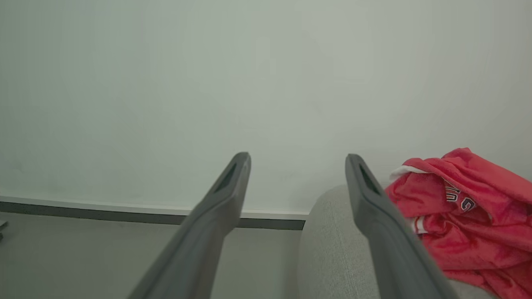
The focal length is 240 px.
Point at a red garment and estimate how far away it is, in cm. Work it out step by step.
Pixel: (503, 238)
Edge pixels: (473, 285), (527, 181)
Apparent size = √((527 − 473)² + (285 − 181)²) = 117 px
True size ≈ 12.7 cm
Distance from the camera = focal length × true size ÷ apparent size = 240 × 12.7 ÷ 117 = 26.1 cm
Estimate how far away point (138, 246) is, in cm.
69.0
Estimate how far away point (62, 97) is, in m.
0.614
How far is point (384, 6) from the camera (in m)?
0.569
